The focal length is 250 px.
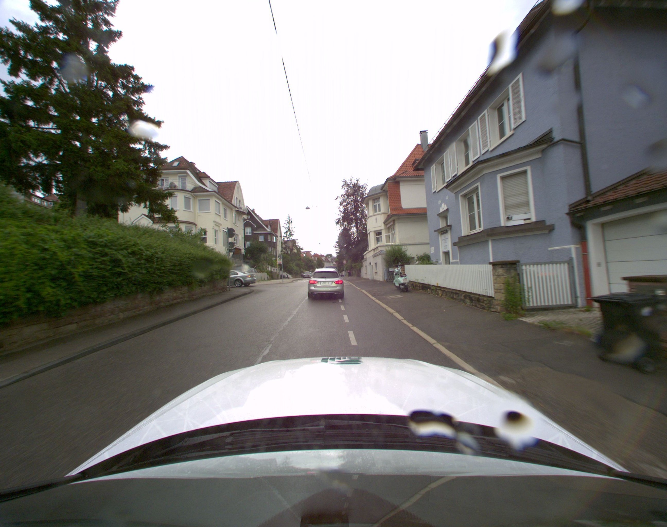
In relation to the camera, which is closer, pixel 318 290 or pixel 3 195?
pixel 3 195

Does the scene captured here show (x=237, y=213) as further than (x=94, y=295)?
Yes

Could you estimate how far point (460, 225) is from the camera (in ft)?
32.9

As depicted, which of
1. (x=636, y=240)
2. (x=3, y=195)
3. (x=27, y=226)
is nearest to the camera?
(x=636, y=240)

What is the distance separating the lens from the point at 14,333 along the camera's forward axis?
15.8 ft

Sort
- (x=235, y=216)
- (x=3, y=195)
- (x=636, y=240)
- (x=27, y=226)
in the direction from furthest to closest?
(x=235, y=216), (x=3, y=195), (x=27, y=226), (x=636, y=240)

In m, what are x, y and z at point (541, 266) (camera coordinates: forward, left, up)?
(6.44, -5.26, -0.12)

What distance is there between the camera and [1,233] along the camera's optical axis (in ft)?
17.9

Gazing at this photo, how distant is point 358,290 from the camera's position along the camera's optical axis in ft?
52.3

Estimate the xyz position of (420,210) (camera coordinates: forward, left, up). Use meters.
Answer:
(21.35, -7.08, 4.34)

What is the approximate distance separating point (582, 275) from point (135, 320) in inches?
479

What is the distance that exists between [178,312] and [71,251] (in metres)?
3.19

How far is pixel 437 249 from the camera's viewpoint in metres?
14.5

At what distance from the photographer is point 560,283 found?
21.1 feet

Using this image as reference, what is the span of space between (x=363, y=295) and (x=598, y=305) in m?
9.95

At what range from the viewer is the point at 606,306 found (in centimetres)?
336

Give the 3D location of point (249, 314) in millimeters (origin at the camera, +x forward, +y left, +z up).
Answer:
(8118, 2883, -1697)

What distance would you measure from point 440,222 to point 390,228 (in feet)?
34.1

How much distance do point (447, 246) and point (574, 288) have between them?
6.97 m

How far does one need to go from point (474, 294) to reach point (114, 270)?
33.8 ft

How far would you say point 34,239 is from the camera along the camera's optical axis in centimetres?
513

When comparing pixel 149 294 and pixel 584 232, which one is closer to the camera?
pixel 584 232

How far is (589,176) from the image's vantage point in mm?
6647
